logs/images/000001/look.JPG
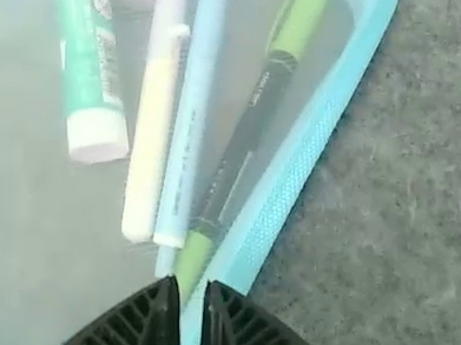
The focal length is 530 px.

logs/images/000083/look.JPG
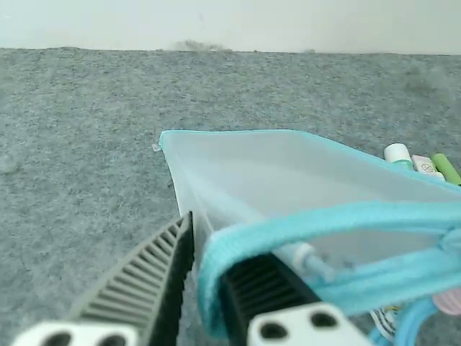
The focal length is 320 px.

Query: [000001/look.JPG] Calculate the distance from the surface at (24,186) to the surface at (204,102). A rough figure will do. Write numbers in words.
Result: seven centimetres
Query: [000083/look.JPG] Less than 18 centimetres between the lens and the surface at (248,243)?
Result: yes
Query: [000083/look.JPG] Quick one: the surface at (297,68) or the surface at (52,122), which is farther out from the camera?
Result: the surface at (297,68)
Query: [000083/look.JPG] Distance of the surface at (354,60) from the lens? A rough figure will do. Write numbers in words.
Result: forty-seven centimetres
